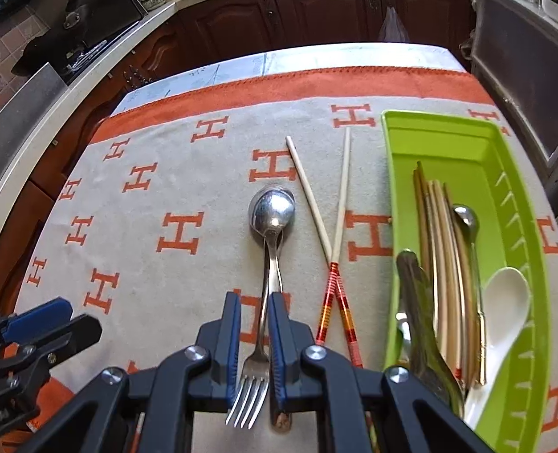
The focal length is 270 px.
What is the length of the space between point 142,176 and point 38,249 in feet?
0.73

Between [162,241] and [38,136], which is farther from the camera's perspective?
[38,136]

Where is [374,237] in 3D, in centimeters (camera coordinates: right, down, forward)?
(7.5, 0.8, 20.3)

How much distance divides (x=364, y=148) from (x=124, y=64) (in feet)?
2.17

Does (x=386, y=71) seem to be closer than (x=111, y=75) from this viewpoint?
Yes

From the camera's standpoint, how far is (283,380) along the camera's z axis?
0.07 meters

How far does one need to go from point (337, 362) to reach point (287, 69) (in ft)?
1.32

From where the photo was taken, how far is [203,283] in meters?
0.21

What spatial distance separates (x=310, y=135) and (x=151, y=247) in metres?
0.20

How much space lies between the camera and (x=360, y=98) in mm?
291

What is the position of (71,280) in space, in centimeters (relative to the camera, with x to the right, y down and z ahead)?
(-24.3, 6.4, 25.0)

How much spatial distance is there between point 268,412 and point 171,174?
26.3cm

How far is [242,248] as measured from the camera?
223 millimetres

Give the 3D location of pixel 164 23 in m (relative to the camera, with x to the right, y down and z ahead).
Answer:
(-0.364, -0.690, 0.666)

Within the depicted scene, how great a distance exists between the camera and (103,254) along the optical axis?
0.845ft

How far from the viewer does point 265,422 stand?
149 millimetres

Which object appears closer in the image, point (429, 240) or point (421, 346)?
point (421, 346)

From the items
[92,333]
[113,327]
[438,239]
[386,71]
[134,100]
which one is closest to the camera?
[92,333]

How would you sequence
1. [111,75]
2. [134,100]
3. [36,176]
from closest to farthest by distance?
[36,176] → [134,100] → [111,75]

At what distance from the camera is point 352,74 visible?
1.055ft

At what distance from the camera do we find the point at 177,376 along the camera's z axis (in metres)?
0.07

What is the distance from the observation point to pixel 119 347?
7.75 inches

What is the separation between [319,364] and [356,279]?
0.12 m
